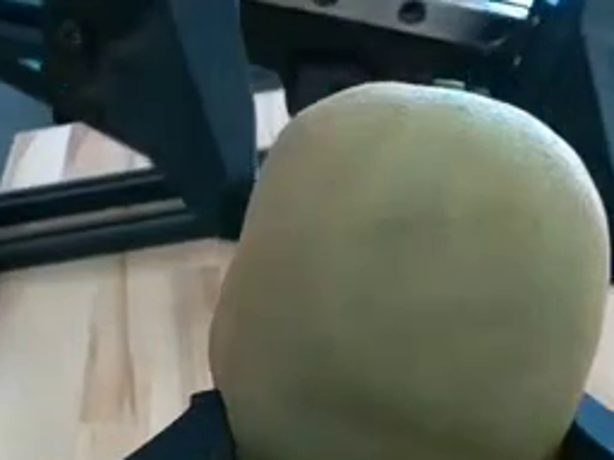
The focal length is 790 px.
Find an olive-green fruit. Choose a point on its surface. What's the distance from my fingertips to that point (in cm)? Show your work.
Where the fingertips would meet: pixel (406, 433), depth ≈ 10.9 cm
Olive-green fruit: pixel (408, 319), depth ≈ 8.5 cm
Forward = object depth − fingertip depth = 8.5 − 10.9 = -2.4 cm
Right of the fingertips ≈ -0.2 cm
Down from the fingertips ≈ -1.6 cm
Distance = √(forward² + right² + down²) = √((-2.4)² + (-0.2)² + (-1.6)²) = 2.9 cm
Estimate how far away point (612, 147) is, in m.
0.134
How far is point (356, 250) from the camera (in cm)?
8.5
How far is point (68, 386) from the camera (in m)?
0.486
